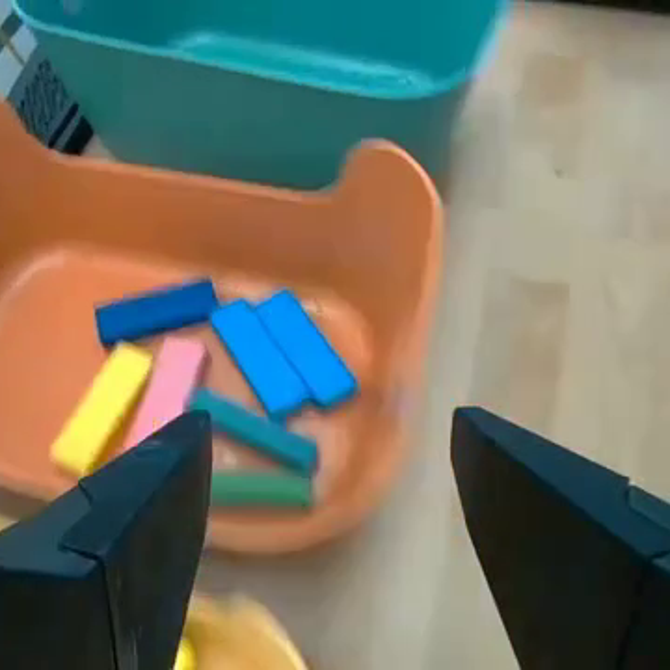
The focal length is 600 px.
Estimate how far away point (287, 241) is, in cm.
35.2
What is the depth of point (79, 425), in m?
0.321
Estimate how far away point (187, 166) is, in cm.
39.4
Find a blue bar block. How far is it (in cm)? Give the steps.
Position in the image: (162, 309)
Edges: (97, 328), (215, 296)
Span in pixels = sqrt((215 - 97)**2 + (328 - 296)**2) = 122 px
Actual span ~ 7.1 cm
Distance from the camera = focal length * actual span / span in pixels = 600 * 7.1 / 122 = 34.9 cm
